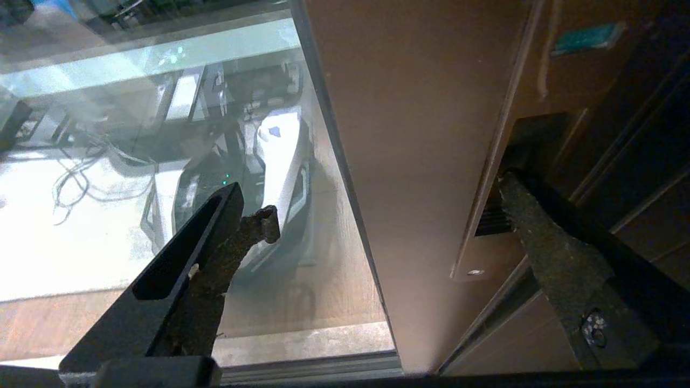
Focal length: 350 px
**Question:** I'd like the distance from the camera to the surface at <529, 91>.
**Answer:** approx. 12.3 centimeters

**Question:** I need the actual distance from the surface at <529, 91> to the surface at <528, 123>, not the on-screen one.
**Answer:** approx. 1.4 centimeters

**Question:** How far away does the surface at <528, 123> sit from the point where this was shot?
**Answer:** approx. 13.3 centimeters

